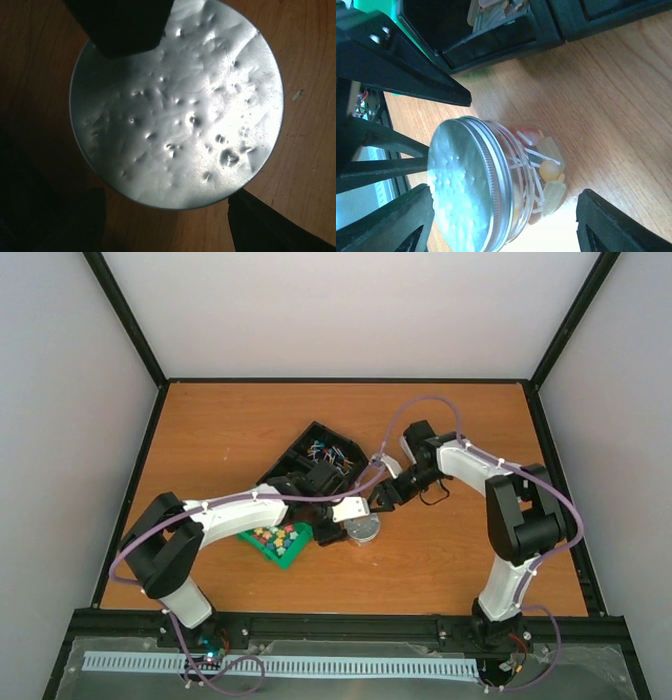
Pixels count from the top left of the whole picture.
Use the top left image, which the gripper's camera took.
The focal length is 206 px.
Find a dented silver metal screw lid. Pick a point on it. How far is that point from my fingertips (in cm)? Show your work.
Where the fingertips would meet: at (167, 201), depth ~ 9.5 cm
Dented silver metal screw lid: at (178, 110), depth ~ 8.0 cm
Ahead = object depth - fingertip depth = 8.0 - 9.5 = -1.5 cm
Right of the fingertips ~ 0.4 cm
Down from the fingertips ~ -4.1 cm
Straight-line distance = sqrt(ahead**2 + right**2 + down**2) = sqrt((-1.5)**2 + 0.4**2 + (-4.1)**2) = 4.4 cm
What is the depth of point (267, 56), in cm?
7.8
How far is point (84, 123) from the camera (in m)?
0.080
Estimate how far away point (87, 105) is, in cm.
8.0
